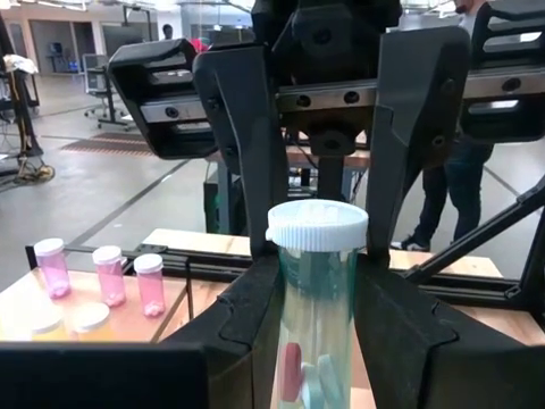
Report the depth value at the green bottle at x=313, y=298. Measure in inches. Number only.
3.9
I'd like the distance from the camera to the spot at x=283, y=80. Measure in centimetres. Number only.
15.6
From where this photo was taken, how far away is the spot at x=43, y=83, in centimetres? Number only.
544.0
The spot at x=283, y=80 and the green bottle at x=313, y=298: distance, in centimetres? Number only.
9.6
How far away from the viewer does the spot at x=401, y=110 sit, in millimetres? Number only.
130
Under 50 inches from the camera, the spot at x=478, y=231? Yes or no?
yes
